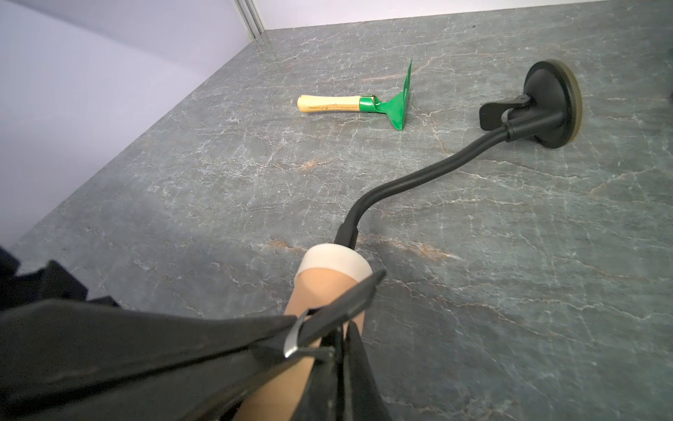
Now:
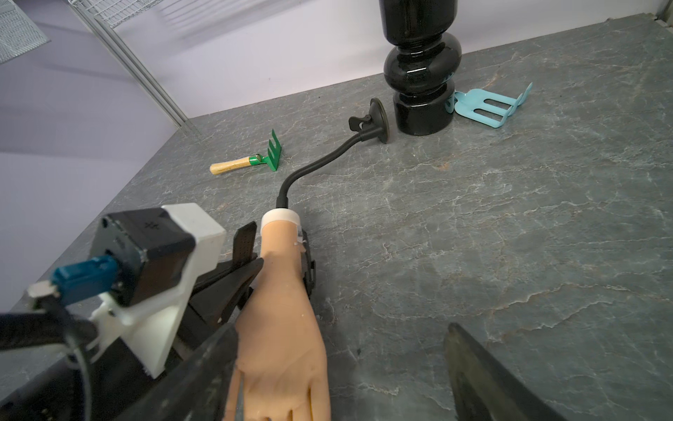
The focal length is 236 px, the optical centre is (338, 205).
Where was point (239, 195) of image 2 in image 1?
[338, 155]
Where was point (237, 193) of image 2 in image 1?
[334, 150]
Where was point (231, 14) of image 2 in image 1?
out of view
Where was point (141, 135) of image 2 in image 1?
[210, 38]
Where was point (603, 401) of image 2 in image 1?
out of view
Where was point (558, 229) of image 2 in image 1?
out of view
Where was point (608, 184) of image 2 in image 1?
out of view
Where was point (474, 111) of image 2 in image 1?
out of view
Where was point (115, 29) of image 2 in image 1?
out of view
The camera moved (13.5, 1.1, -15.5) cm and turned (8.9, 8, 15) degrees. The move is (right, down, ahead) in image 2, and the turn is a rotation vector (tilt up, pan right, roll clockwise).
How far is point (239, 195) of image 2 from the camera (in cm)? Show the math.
Same point in image 1: (338, 155)
Lens distortion: small
Corrected for the turn = (338, 155) rotated by (-8.9, -8, -15) degrees = (297, 198)
Parallax in x = 297 - 239 = 58 px
Pixels from centre = 297 - 338 = -41 px
Depth = (focal length × move right - pixels from centre × move ahead) / parallax = (236 × 13.5 - (-41) × (-15.5)) / 58 = (3186 - 635.5) / 58 = 2550.5 / 58 = 44.0 cm
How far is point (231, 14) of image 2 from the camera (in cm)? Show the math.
Same point in image 1: out of view, so can't triangulate
Depth by eye ≈ 54.1 cm
